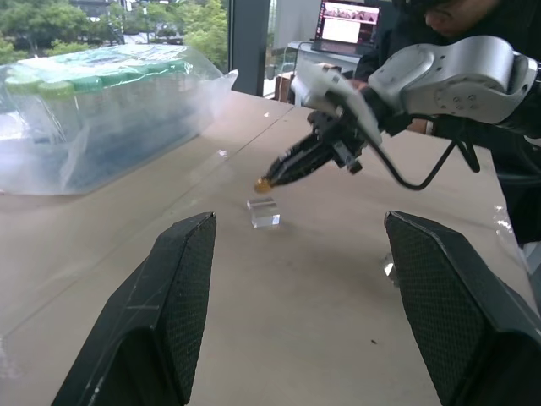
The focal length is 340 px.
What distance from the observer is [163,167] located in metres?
0.450

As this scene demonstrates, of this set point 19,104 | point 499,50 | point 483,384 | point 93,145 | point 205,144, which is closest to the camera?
point 483,384

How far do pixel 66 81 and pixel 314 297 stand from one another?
34.6 centimetres

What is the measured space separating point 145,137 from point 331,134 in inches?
11.95

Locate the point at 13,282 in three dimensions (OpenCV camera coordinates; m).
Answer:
(-0.208, 0.065, 0.271)

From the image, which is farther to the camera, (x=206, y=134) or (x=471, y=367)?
(x=206, y=134)

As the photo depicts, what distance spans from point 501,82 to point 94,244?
14.63 inches

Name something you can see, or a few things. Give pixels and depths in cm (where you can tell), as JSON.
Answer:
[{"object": "clear holder", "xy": [264, 214]}, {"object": "person", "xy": [456, 17]}, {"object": "small gold coin", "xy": [264, 183], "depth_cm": 36.3}]

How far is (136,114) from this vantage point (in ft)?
1.500

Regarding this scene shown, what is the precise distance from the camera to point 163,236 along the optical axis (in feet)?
0.256

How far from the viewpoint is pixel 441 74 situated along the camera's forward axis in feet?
0.851

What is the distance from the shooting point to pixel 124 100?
1.424ft

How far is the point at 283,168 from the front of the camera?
0.333 meters

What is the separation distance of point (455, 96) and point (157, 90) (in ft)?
1.256

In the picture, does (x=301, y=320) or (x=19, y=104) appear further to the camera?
(x=19, y=104)

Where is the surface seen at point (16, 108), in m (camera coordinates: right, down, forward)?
(-0.259, -0.099, 0.341)

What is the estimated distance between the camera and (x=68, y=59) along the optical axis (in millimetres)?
423

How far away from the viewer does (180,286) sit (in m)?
0.067
